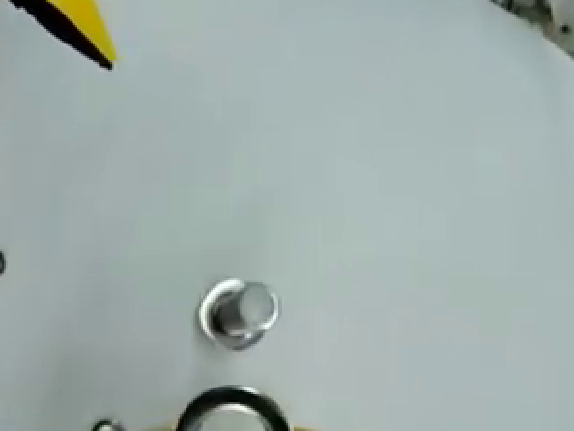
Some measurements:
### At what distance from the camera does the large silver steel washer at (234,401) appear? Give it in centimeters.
About 12.2 cm.

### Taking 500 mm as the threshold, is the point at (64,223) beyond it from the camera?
No.

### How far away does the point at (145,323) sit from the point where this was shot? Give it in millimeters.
202 mm from the camera.

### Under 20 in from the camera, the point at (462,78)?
Yes.

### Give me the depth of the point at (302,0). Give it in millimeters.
The depth is 310 mm.

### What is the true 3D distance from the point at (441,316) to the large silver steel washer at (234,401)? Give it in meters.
Estimated: 0.182 m.

